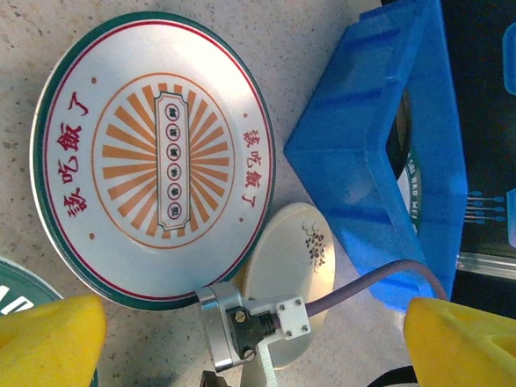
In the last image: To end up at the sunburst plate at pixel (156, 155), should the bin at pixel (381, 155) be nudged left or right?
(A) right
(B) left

B

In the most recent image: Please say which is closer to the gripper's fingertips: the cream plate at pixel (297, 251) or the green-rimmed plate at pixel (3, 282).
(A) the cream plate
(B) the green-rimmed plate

B

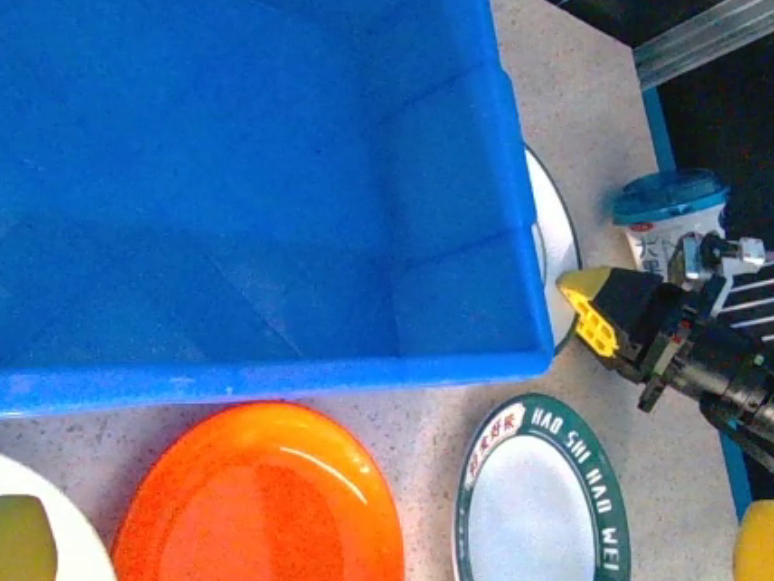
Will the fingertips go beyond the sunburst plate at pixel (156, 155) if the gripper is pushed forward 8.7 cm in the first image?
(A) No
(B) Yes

A

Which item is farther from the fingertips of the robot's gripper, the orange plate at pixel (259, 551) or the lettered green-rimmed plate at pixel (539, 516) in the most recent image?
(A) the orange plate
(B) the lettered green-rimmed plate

B

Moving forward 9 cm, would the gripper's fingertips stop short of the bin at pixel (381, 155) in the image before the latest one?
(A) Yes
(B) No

A

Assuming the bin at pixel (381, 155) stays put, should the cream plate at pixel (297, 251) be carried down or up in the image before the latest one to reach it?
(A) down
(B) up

B

